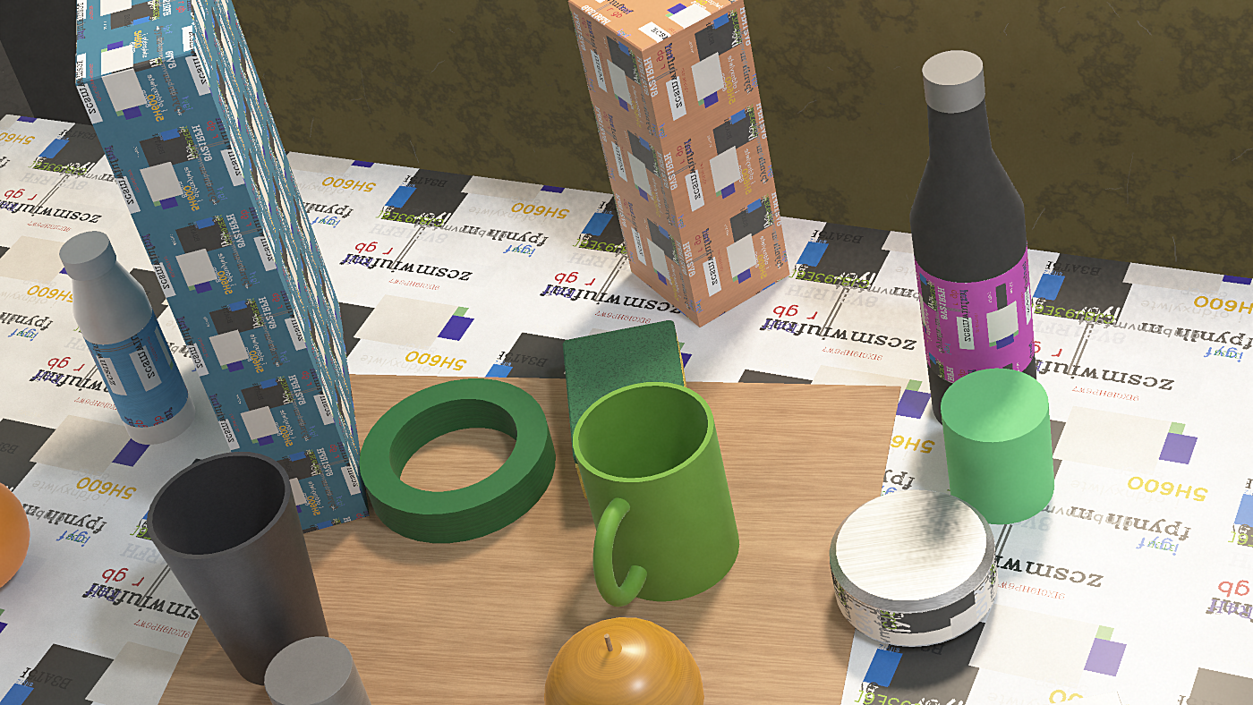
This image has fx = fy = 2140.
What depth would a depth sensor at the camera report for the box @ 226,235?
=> Close to 3.6 ft.
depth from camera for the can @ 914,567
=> Around 3.6 ft.
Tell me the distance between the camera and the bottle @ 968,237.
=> Maybe 3.6 ft.
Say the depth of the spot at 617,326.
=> Roughly 4.4 ft.
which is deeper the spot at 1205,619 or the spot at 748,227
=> The spot at 748,227 is farther.
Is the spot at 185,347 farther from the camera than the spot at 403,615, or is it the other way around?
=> The spot at 185,347 is more distant.
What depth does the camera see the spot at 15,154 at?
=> Estimated at 5.3 ft.
